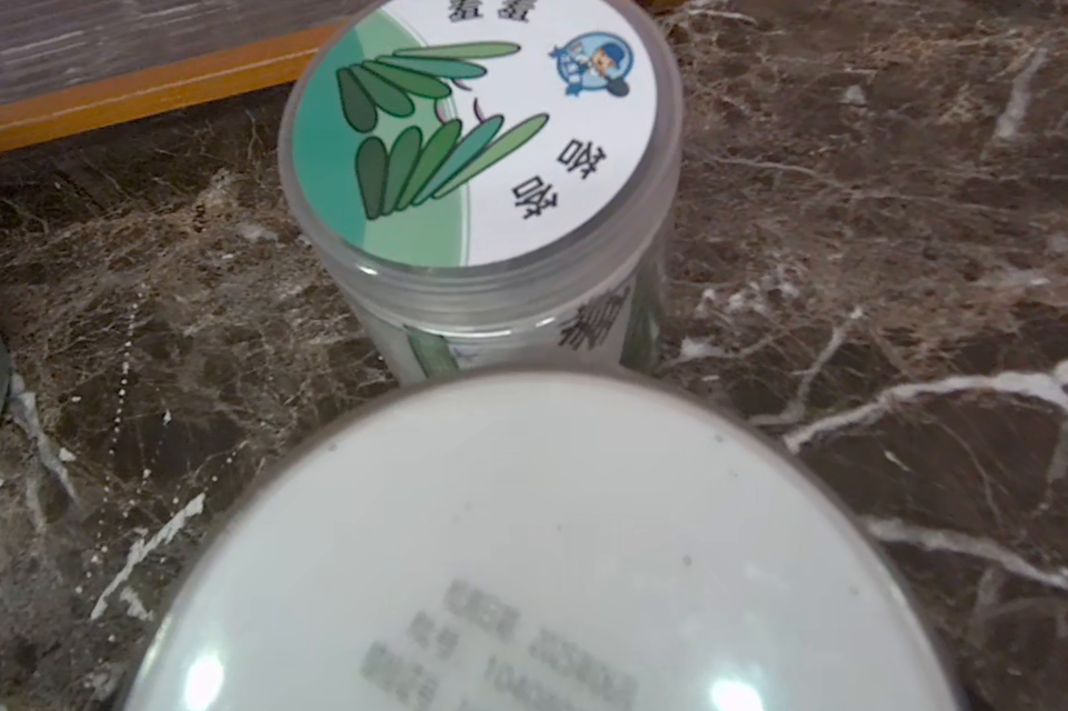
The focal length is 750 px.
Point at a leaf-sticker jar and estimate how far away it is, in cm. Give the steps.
Pixel: (479, 147)
Endpoints: (283, 184), (680, 161)
Size in the image = sqrt((680 - 283)^2 + (184 - 161)^2) = 398 px
True size: about 8.0 cm
Distance = focal length * true size / size in the image = 750 * 8.0 / 398 = 15.1 cm
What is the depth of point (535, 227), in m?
0.142
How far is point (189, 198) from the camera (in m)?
0.272
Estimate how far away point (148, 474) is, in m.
0.219
